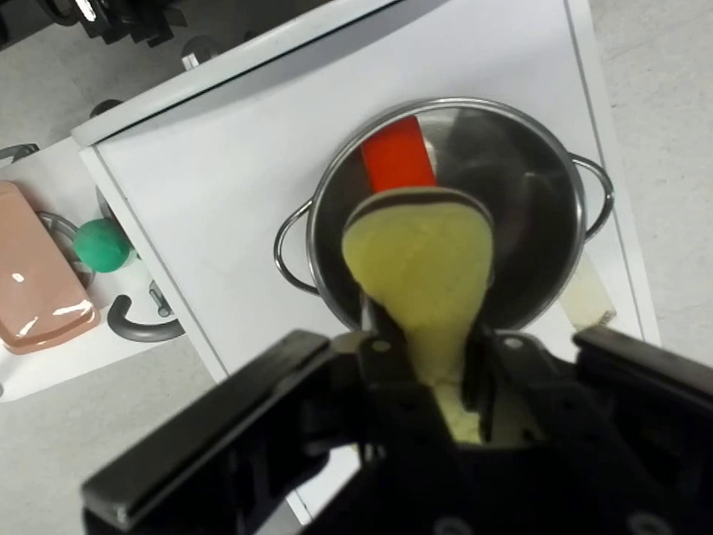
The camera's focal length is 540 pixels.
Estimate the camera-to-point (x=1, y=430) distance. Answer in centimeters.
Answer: 135.5 cm
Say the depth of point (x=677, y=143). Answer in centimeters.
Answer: 110.4 cm
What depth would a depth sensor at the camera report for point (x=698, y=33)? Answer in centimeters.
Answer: 102.4 cm
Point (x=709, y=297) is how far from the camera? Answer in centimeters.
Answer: 125.1 cm
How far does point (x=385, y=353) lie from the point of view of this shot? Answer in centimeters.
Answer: 12.5 cm
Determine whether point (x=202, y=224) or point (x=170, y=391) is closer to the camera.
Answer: point (x=202, y=224)
